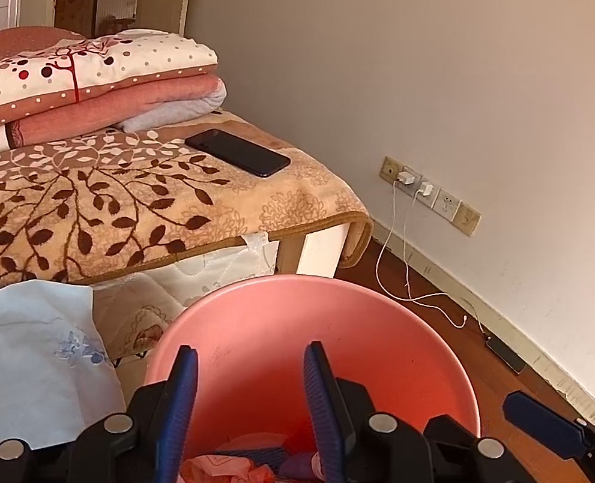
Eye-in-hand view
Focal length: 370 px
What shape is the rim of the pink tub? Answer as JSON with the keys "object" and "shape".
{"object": "pink tub rim", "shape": "round"}
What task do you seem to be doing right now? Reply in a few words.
Handling laundry in a tub
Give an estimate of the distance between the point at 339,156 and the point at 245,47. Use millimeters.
~866 millimeters
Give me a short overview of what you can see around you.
I'm in a bedroom, beside a bed with a leaf-patterned brown cover, folded bedding and a black phone on top. In front of me is a round pink tub with some fabric items in the bottom, and my black gripper fingers are at the lower edge of the view. Along the plain wall are several outlets with white charging cables plugged in, and a dark phone-like object lies on the wooden floor.
